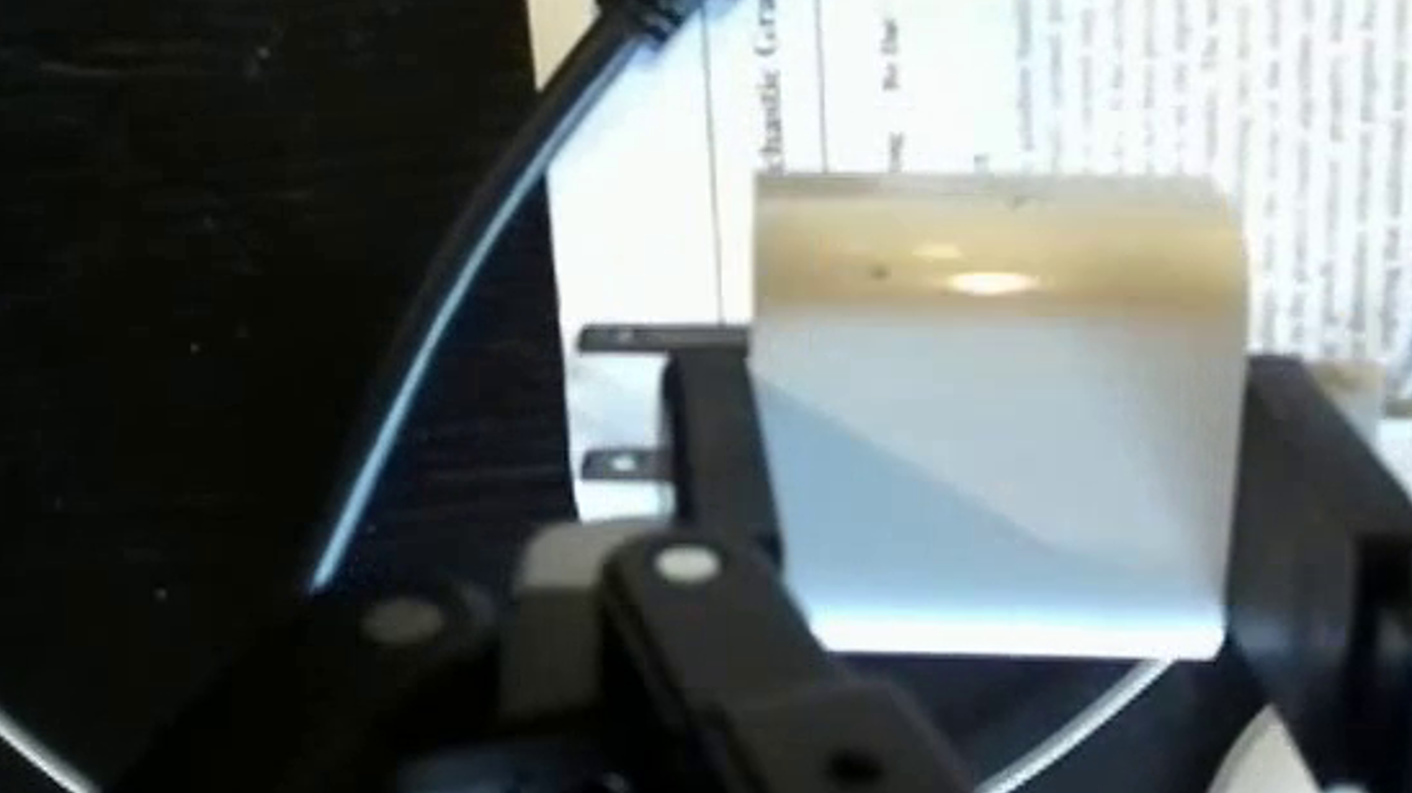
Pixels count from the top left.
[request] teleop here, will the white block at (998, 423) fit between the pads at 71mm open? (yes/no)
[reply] yes
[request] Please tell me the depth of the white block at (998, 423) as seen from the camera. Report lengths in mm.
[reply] approximately 160mm
